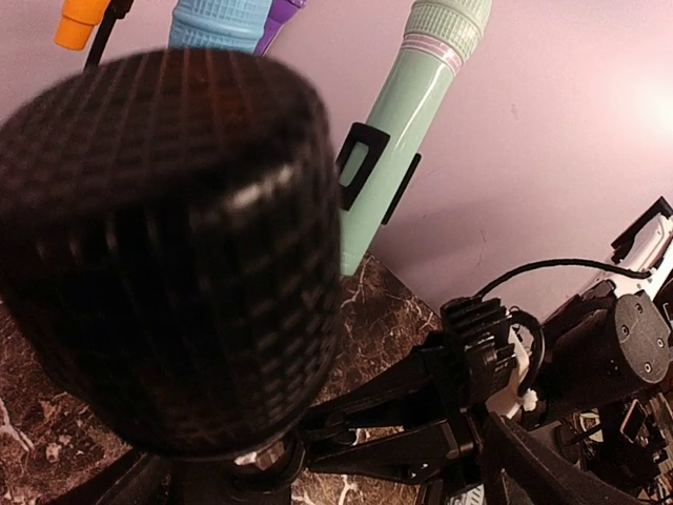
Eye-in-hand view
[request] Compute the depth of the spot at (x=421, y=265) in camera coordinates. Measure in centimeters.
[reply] 75.8 cm from the camera.
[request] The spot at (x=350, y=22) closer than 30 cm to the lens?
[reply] Nope
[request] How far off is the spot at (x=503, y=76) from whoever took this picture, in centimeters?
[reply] 55.8 cm or so.
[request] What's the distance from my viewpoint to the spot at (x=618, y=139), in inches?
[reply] Depth: 19.8 in.
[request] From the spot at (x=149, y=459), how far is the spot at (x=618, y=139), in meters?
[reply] Roughly 0.784 m.
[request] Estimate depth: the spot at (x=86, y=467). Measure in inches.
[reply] Approximately 8.0 in.
